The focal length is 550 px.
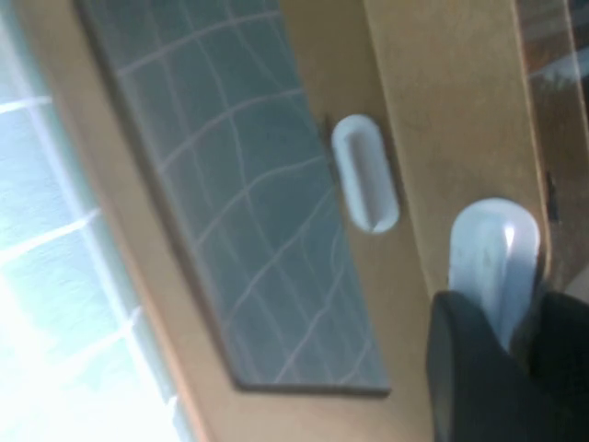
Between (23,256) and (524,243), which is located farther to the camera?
(23,256)

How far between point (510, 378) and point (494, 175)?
0.128 feet

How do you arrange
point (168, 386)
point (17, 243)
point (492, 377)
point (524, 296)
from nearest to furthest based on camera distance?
point (492, 377)
point (524, 296)
point (17, 243)
point (168, 386)

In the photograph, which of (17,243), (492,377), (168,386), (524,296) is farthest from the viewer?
(168,386)

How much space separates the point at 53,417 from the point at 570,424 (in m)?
0.199

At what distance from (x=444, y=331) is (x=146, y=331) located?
185mm

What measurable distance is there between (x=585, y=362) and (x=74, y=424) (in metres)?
0.194

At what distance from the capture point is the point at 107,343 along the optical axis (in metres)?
0.242

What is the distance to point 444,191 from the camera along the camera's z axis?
0.110 meters

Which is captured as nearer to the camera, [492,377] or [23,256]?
[492,377]

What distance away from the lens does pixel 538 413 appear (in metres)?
0.070

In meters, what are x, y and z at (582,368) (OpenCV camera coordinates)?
(0.050, 0.024, 0.095)

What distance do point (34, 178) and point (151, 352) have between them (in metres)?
0.095

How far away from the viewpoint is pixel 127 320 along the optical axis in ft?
0.828

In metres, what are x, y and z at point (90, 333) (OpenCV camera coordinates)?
(-0.082, 0.045, 0.235)

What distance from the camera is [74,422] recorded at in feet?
0.731

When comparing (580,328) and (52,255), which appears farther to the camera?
(52,255)

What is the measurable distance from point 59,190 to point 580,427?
0.211m

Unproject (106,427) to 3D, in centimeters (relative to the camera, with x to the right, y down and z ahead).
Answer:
(-7.6, 8.4, 23.6)

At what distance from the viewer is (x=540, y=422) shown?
0.068 metres

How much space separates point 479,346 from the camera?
0.089 meters

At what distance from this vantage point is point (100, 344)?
239 millimetres

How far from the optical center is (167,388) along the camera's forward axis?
0.265 m
